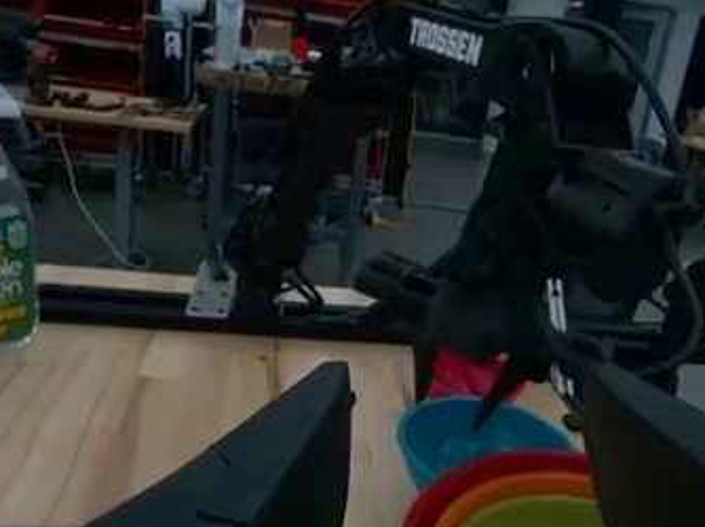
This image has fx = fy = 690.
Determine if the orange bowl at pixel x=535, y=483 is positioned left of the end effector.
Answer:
no
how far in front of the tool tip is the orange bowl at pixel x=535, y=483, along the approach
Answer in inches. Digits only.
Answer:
11.9
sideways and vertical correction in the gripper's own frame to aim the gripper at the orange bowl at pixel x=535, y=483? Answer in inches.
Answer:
2.7 right, 9.4 down
